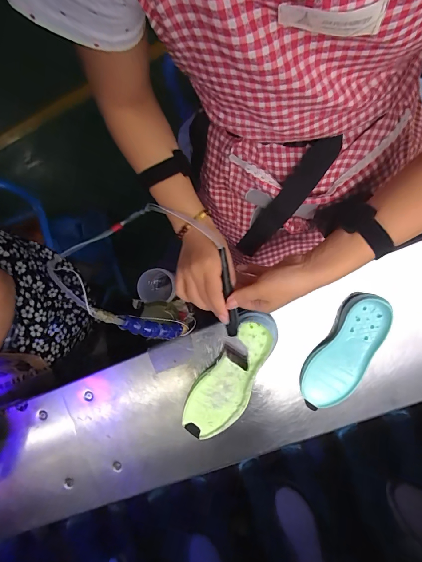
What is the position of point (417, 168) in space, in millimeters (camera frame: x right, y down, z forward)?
(200, -109, 302)

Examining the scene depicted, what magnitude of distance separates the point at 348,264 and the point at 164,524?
65.6 cm

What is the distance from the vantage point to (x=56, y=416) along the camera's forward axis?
624 millimetres

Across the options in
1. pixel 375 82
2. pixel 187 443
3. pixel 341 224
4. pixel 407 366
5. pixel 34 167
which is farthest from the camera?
pixel 34 167

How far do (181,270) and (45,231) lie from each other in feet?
2.029

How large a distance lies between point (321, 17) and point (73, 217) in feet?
3.471

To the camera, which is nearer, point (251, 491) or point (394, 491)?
point (394, 491)

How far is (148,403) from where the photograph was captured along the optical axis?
57.6 cm

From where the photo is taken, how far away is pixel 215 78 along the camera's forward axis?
10.56 inches

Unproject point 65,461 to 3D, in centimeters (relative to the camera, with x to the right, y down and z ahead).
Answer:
(-29.3, 36.4, 62.5)

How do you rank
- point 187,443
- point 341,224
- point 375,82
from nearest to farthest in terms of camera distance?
1. point 375,82
2. point 341,224
3. point 187,443

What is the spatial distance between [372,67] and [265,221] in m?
0.213

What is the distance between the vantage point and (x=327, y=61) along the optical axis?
0.832 ft

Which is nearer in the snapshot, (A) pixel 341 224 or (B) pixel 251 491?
(A) pixel 341 224

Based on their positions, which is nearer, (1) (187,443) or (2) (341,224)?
(2) (341,224)

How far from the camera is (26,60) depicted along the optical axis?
3.295 ft

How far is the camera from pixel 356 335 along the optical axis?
1.623 ft

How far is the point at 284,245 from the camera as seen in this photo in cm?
53.3

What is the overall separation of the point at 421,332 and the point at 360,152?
307 mm

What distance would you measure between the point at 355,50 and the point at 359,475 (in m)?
0.628

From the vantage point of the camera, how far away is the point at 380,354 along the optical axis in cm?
50.8

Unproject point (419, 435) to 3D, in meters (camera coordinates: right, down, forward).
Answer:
(0.362, 0.268, 0.539)

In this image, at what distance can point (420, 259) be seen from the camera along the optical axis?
20.58 inches
